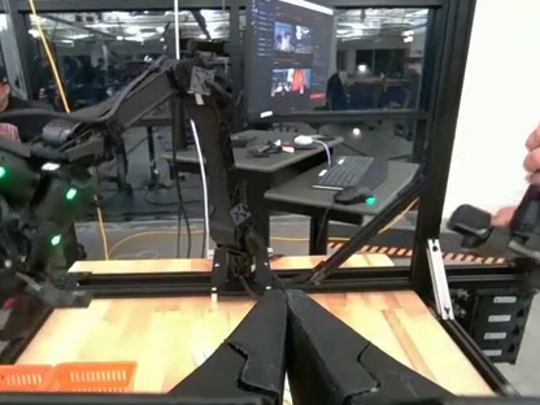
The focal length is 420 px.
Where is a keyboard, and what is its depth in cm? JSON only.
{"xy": [342, 177], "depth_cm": 127.9}
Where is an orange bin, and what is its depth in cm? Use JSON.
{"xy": [96, 378], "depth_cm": 56.3}
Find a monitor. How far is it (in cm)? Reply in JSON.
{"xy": [290, 31], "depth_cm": 127.7}
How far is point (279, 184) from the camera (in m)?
1.263
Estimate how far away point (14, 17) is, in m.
2.873
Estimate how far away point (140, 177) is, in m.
3.484
